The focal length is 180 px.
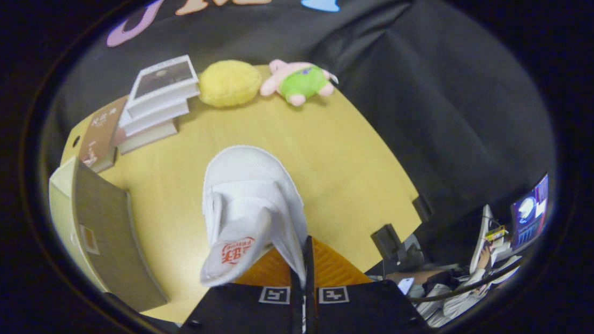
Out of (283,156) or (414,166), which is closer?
(283,156)

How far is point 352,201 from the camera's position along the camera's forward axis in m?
0.35

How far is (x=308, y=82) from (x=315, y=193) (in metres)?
0.32

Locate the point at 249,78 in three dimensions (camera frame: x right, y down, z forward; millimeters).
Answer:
(-117, -250, 369)

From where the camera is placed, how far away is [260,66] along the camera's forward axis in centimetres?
63.1

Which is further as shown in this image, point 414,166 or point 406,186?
point 414,166

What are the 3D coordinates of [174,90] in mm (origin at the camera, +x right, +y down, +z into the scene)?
(-260, -188, 269)

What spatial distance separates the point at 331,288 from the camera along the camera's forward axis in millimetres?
64

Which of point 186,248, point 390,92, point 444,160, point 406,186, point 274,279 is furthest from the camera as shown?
point 390,92

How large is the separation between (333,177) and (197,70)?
29.39 inches

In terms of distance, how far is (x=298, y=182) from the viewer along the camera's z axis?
13.67 inches

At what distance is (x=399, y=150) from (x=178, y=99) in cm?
95.1

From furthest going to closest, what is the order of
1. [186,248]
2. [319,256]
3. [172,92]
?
[172,92] → [186,248] → [319,256]

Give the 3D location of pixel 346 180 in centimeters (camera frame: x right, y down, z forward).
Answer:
(11.1, 3.5, 38.0)

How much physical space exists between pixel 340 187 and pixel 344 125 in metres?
0.22

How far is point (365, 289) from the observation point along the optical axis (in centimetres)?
5.8

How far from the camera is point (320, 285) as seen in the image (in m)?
0.07

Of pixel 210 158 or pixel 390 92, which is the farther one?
pixel 390 92

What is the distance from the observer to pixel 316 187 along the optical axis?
0.35 metres

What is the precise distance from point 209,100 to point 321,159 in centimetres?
31.3

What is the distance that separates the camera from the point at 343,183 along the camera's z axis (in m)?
0.38

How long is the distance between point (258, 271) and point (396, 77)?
970mm

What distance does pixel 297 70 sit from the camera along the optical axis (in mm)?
405
